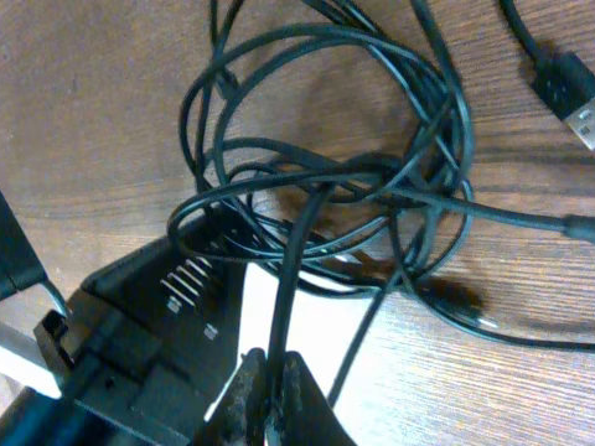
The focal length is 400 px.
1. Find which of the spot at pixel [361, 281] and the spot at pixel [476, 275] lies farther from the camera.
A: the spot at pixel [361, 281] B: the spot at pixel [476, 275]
A
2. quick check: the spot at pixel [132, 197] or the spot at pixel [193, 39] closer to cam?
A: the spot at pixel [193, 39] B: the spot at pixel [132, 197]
A
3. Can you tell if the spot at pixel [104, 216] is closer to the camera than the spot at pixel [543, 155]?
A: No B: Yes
A
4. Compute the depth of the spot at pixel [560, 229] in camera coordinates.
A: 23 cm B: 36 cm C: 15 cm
C
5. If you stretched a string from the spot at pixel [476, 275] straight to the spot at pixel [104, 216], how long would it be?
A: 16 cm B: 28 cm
B
